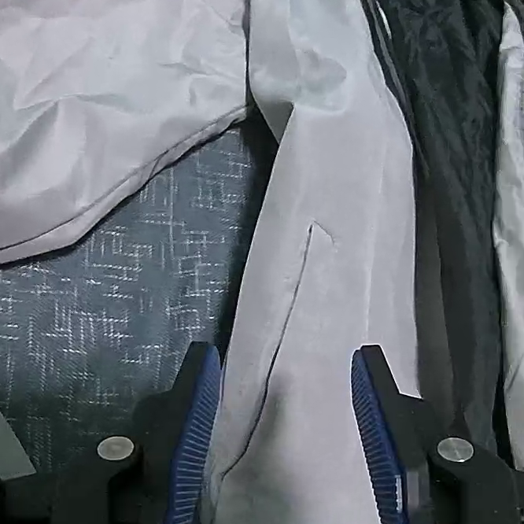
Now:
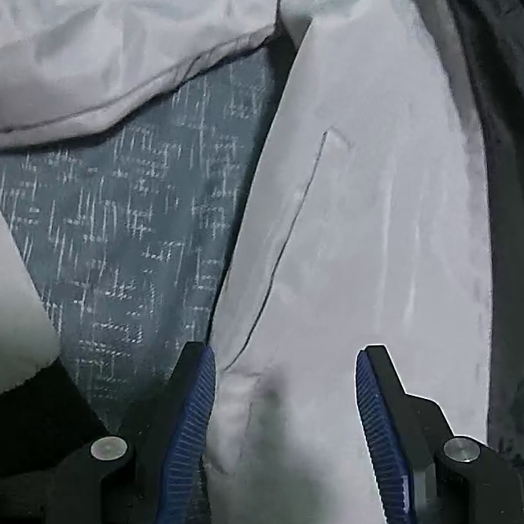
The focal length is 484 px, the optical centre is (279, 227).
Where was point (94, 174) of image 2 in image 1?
[67, 284]
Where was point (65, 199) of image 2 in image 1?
[41, 313]
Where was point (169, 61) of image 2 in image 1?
[134, 164]
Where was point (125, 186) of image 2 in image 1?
[99, 294]
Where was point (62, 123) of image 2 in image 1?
[33, 242]
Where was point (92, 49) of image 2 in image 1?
[55, 157]
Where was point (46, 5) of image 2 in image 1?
[5, 112]
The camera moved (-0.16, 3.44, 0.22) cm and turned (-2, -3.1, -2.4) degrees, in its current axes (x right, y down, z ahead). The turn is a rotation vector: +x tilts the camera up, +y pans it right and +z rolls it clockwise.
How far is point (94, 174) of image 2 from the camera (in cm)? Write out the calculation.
Match in image 1: (67, 284)
Lens distortion: too large to triangulate
Estimated depth ≈ 18.2 cm
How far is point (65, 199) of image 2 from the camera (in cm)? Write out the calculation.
Match in image 1: (41, 313)
Lens distortion: too large to triangulate
Estimated depth ≈ 17.4 cm
